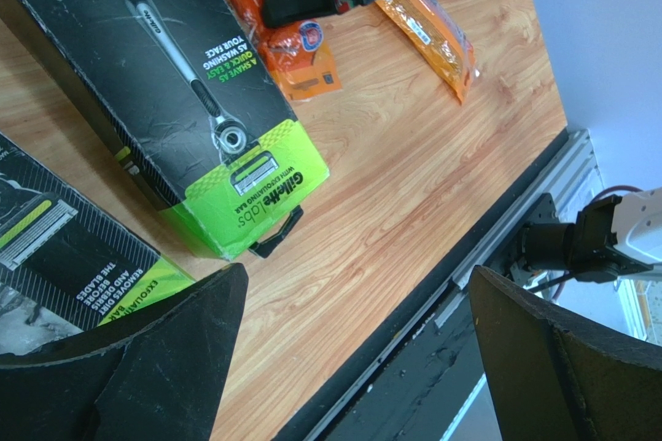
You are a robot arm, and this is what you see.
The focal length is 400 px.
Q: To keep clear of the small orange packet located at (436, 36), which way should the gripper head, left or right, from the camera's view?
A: left
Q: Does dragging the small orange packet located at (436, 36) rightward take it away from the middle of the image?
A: yes
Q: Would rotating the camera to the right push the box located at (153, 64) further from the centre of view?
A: yes
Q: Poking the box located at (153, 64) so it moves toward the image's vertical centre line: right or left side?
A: left
